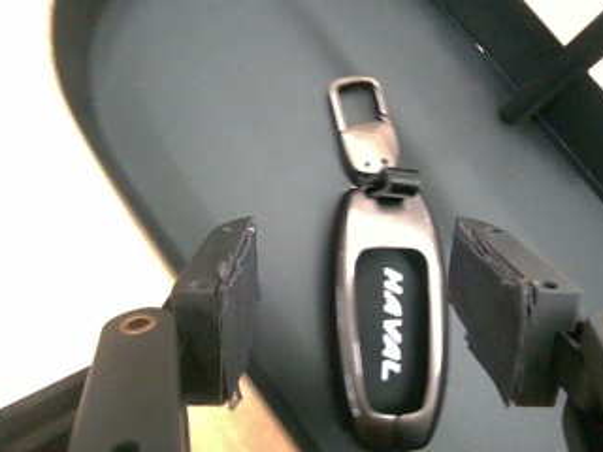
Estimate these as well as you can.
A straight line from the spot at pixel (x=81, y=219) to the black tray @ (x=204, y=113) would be 0.06 m long.
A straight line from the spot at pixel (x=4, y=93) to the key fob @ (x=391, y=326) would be 0.17 m long.
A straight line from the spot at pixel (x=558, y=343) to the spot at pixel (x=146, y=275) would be 0.13 m long.
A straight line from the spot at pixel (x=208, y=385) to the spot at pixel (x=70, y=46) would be 0.15 m long.
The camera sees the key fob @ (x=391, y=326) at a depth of 0.13 m.
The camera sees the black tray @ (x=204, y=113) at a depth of 0.16 m.
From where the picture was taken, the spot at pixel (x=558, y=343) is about 0.07 m away.
